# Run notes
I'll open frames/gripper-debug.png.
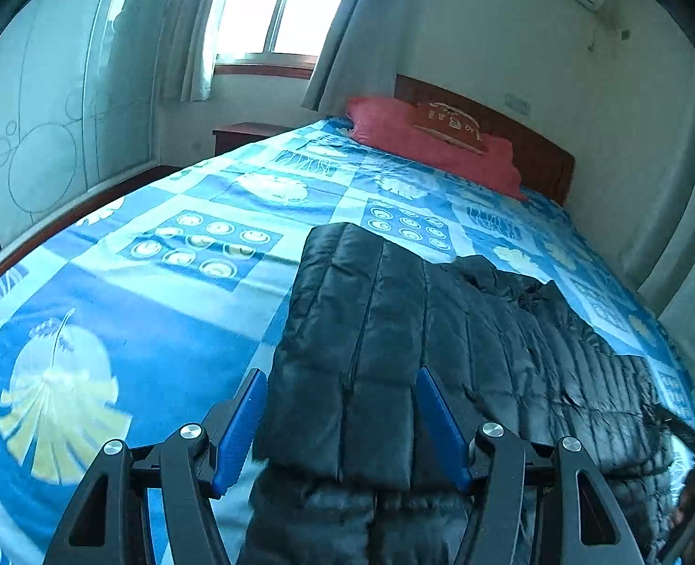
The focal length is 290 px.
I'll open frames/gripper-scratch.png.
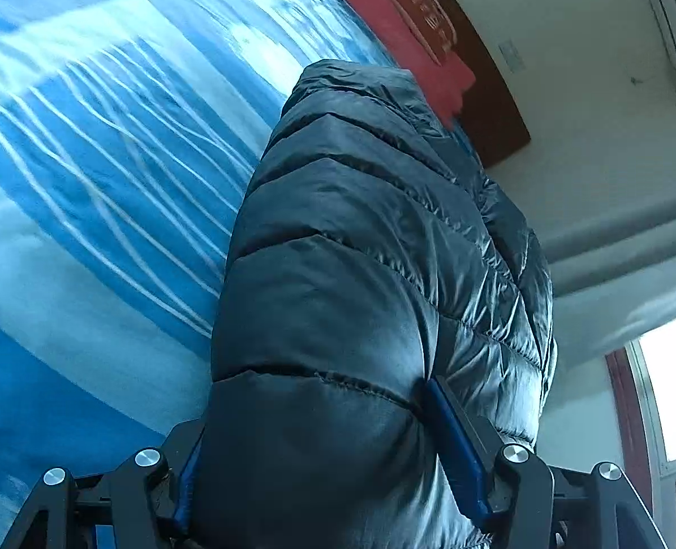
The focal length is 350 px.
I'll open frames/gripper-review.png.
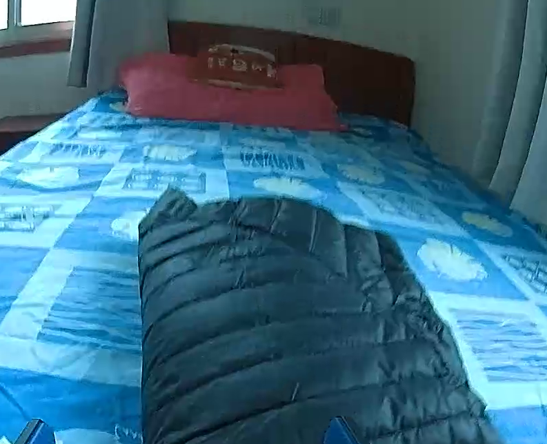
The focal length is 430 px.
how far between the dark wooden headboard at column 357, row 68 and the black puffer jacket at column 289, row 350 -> About 69.4 in.
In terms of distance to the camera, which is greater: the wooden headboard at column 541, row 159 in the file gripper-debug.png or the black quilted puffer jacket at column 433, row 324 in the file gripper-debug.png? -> The wooden headboard.
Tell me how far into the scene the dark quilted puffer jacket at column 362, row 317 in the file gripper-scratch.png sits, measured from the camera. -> About 3.9 in.
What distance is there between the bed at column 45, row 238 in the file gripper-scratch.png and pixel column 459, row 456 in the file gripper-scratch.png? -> About 6.3 in.
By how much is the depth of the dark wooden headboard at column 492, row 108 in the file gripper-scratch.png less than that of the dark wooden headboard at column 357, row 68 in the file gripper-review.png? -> 15.3 in.
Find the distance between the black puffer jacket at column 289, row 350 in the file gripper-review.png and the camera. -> About 10.6 in.
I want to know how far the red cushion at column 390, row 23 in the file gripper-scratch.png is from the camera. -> About 36.8 in.
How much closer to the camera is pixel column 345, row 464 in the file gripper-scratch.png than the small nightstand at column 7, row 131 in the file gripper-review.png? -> 55.7 in.
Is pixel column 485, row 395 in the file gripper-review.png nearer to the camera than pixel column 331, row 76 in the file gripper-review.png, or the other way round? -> Pixel column 485, row 395 in the file gripper-review.png.
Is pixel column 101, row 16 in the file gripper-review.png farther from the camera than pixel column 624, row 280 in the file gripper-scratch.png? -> Yes.
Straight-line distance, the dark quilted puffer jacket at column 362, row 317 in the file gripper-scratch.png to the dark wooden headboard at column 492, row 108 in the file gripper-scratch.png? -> About 67.6 in.
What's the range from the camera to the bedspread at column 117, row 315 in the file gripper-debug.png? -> About 7.0 in.
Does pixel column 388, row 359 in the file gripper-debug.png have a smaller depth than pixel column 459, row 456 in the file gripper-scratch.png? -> No.
